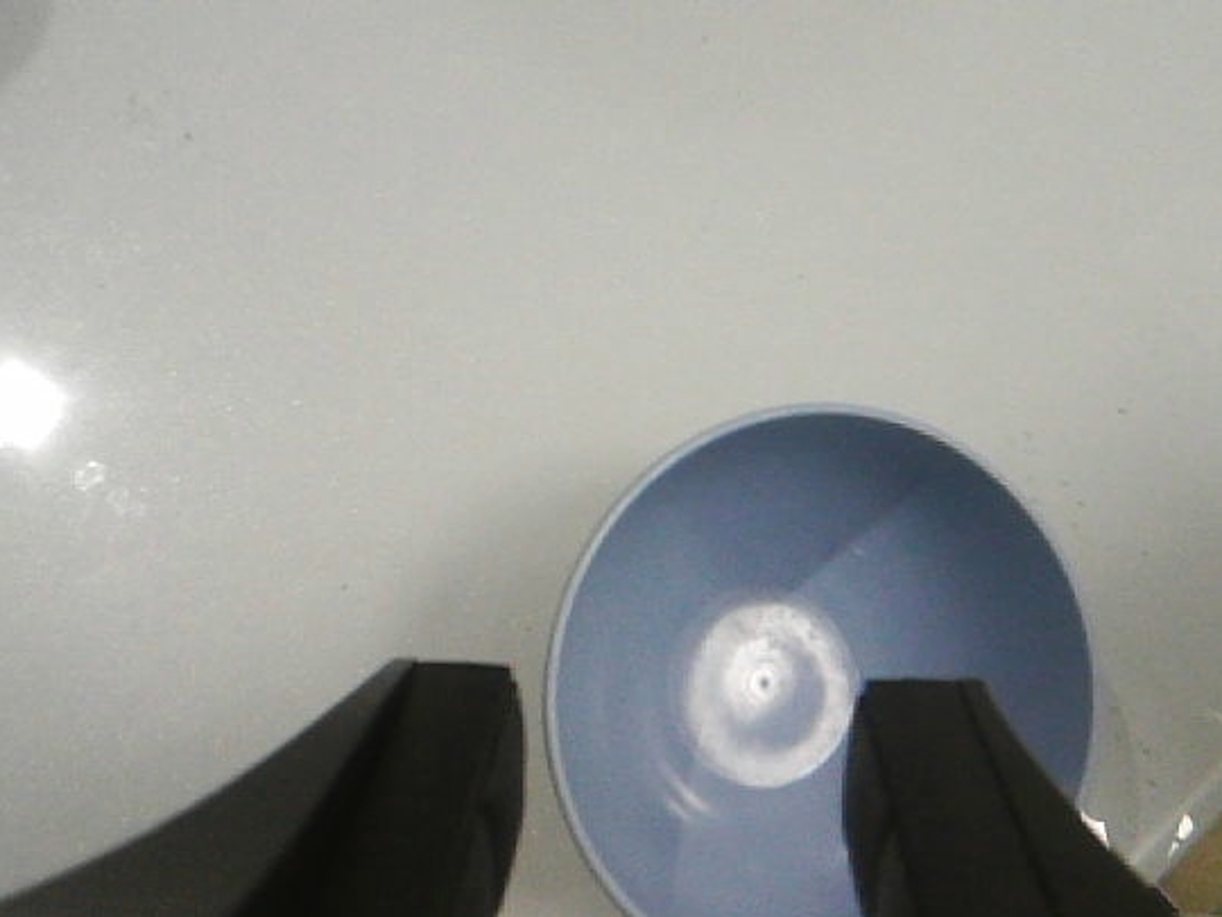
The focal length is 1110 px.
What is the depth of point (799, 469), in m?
0.284
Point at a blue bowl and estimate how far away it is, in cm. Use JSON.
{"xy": [815, 553], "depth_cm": 30.4}
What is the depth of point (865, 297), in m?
0.353
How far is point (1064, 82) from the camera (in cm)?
38.1
